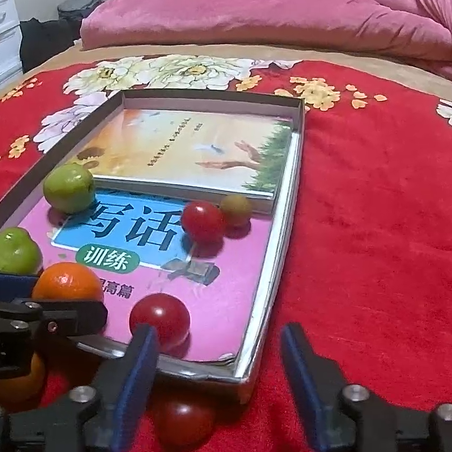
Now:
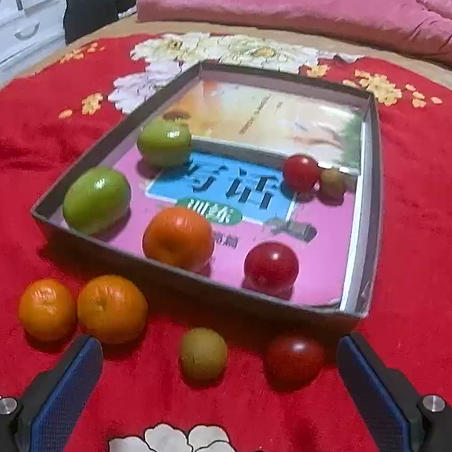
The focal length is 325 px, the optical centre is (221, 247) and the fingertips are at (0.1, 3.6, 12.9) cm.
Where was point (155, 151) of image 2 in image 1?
[57, 197]
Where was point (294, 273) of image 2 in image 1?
[183, 327]
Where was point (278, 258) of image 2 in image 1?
[162, 313]
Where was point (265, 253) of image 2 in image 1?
[149, 308]
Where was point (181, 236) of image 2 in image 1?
[64, 295]
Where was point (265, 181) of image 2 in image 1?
[169, 217]
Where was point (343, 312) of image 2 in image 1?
[224, 375]
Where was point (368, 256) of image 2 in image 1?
[269, 300]
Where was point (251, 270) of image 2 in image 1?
[135, 327]
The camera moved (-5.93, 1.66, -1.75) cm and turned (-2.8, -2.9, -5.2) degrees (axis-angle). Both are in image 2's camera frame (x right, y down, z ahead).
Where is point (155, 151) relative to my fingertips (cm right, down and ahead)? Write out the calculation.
In image 1: (57, 197)
Lens distortion: too large to triangulate
Estimated depth ≈ 25.2 cm
Right of the camera ≈ -5.4 cm
Down from the camera ≈ -7.8 cm
Offset = (right, down, depth) - fingertips = (-5.4, -7.8, 25.2) - (0.1, 3.6, 12.9) = (-5.5, -11.4, 12.3) cm
Would the fingertips close on that exact spot? no
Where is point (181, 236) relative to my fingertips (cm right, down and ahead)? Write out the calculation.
In image 1: (64, 295)
Lens distortion: too large to triangulate
Estimated depth ≈ 17.8 cm
Right of the camera = (x - centre x) × depth / focal length = (181 - 221) × 17.8 / 325 = -2.2 cm
Down from the camera = (y - centre y) × depth / focal length = (236 - 247) × 17.8 / 325 = -0.6 cm
Offset = (right, down, depth) - fingertips = (-2.2, -0.6, 17.8) - (0.1, 3.6, 12.9) = (-2.3, -4.2, 4.9) cm
Would the fingertips close on that exact spot? no
